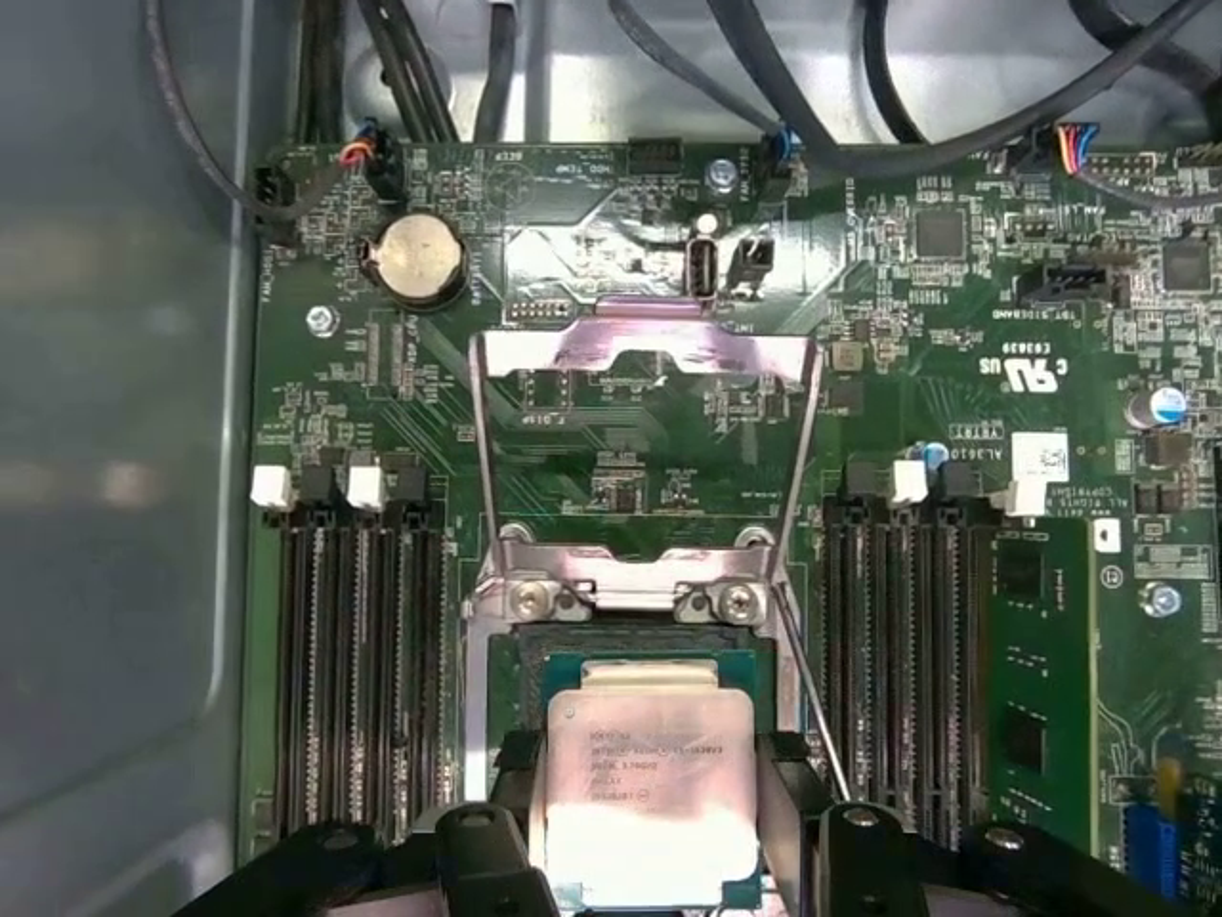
From the camera, how far is the cpu cover? [cm] Answer: Around 13.1cm.
Hey, how wide's the coin battery? [cm] Answer: I'd say 2.2cm.
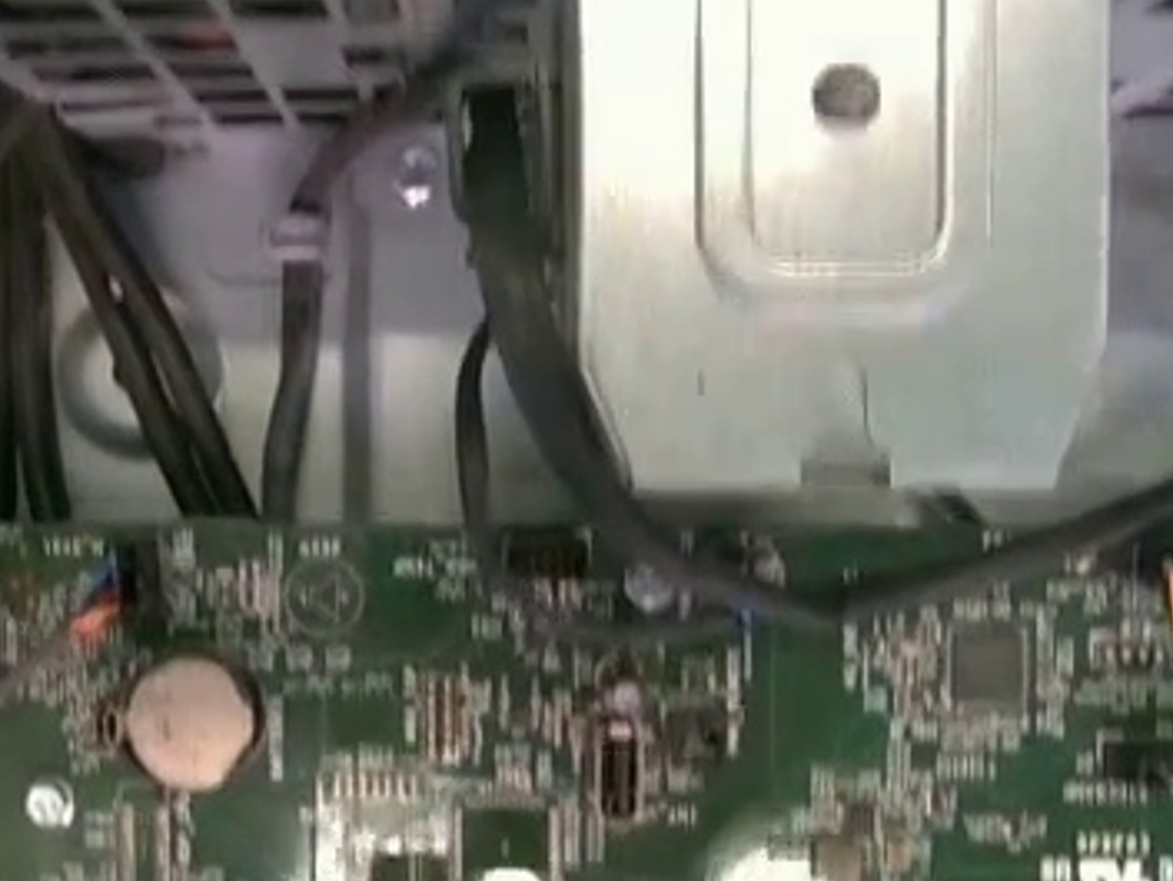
From the camera, how far is the grey metal bracket? [cm] Answer: Around 12.0cm.
Hey, how wide's the round coin battery? [cm] Answer: I'd say 2.0cm.
